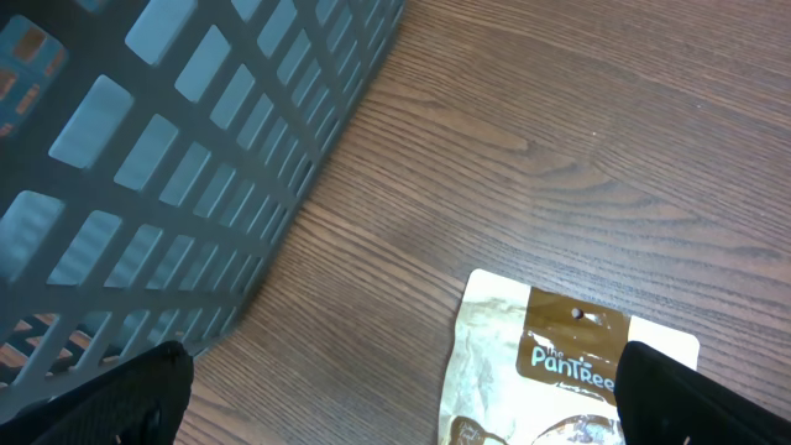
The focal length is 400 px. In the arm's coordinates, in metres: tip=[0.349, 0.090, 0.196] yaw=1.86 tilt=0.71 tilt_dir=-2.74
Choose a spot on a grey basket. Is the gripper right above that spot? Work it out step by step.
Grey basket: at (179, 100)
Going straight down, the gripper lands at: (422, 340)
Gap right in the picture: about -0.077 m
Gap up in the picture: about 0.084 m
Picture right, in the arm's axes = (cos(yaw), sin(yaw)) = (cos(1.86), sin(1.86)) = (-0.285, 0.958)
Picture up, in the arm's axes = (-sin(yaw), cos(yaw)) = (-0.958, -0.285)
Move = gap right * picture right + gap up * picture up = -0.077 * (-0.285, 0.958) + 0.084 * (-0.958, -0.285) = (-0.059, -0.098) m
Target = tip + move = (0.349, 0.090) + (-0.059, -0.098) = (0.290, -0.008) m
Length of the move = sqrt((-0.059)^2 + (-0.098)^2) = 0.114 m
Lined up (within 0.02 m)? 0.114 >= 0.02, so no
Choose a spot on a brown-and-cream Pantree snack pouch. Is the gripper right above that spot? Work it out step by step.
Brown-and-cream Pantree snack pouch: at (541, 340)
Going straight down, the gripper lands at: (422, 340)
Gap right in the picture: about 0.080 m
Gap up in the picture: about 0.001 m
Picture right, in the arm's axes = (cos(yaw), sin(yaw)) = (cos(1.86), sin(1.86)) = (-0.285, 0.958)
Picture up, in the arm's axes = (-sin(yaw), cos(yaw)) = (-0.958, -0.285)
Move = gap right * picture right + gap up * picture up = 0.080 * (-0.285, 0.958) + 0.001 * (-0.958, -0.285) = (-0.024, 0.076) m
Target = tip + move = (0.349, 0.090) + (-0.024, 0.076) = (0.325, 0.166) m
Length of the move = sqrt((-0.024)^2 + 0.076^2) = 0.080 m
Lined up (within 0.02 m)? 0.080 >= 0.02, so no
